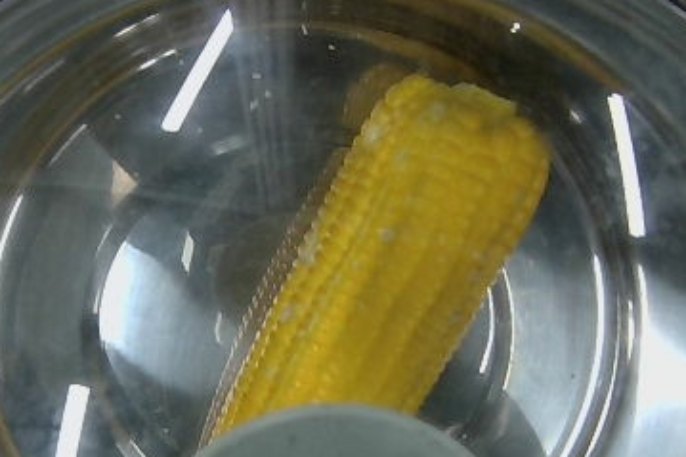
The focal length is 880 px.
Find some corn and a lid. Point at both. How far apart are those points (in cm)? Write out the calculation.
Corn: pixel (438, 186), depth ≈ 21.3 cm
Lid: pixel (46, 205), depth ≈ 23.8 cm
Offset across the image ≈ 10.1 cm
Depth offset = 23.8 - 21.3 = 2.5 cm
Distance = √(offset across the image² + depth offset²) = √(10.1² + 2.5²) = 10.4 cm
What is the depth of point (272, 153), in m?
0.250
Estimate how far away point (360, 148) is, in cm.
23.0
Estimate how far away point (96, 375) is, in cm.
26.5
